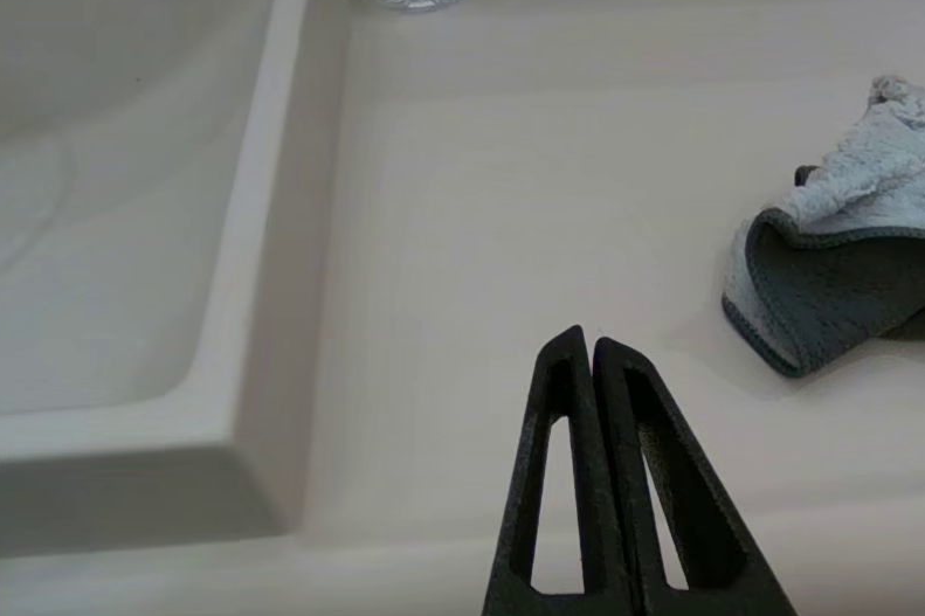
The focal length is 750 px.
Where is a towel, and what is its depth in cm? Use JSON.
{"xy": [899, 243], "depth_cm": 25.6}
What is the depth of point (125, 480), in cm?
20.8
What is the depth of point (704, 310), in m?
0.287
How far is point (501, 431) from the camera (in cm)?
25.8
